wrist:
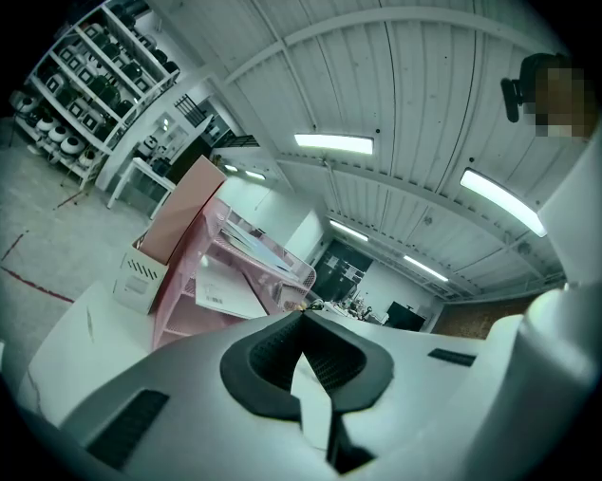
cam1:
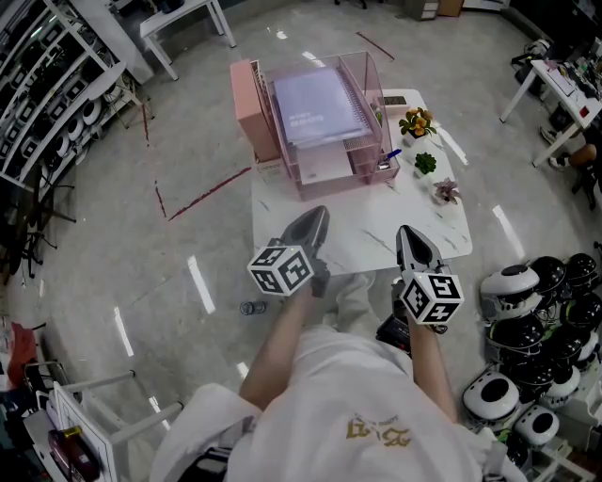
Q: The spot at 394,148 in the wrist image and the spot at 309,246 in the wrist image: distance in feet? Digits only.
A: 11.5
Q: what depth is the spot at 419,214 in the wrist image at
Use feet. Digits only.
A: 7.0
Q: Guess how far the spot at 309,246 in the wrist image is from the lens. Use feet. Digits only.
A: 14.9
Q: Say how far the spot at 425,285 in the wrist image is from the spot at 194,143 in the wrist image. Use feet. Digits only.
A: 26.3
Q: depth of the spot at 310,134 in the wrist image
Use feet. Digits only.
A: 5.7
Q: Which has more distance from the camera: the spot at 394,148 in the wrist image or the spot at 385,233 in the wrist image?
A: spot at 385,233 in the wrist image
